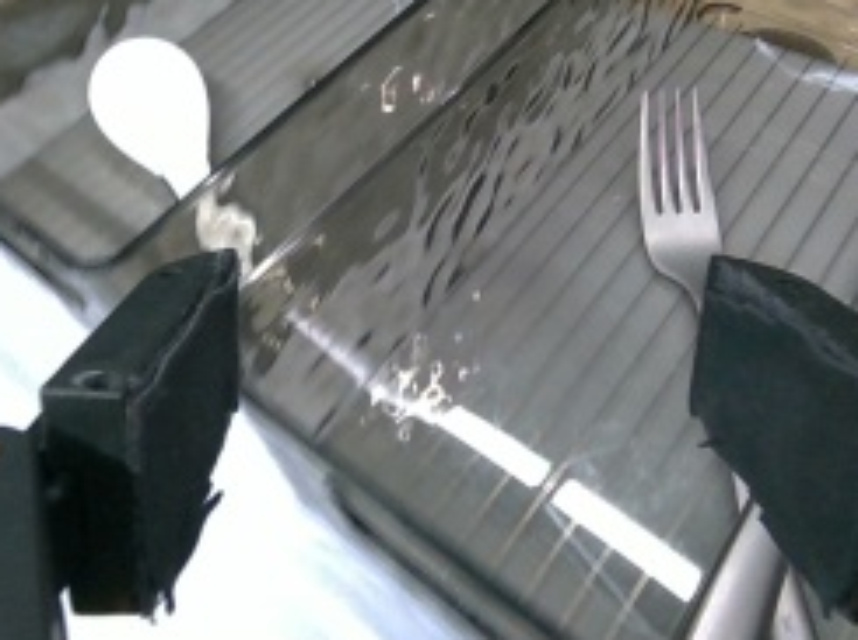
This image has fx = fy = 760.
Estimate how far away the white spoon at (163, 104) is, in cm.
30.5
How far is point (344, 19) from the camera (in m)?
0.339
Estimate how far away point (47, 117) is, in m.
0.321
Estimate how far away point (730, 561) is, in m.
0.183
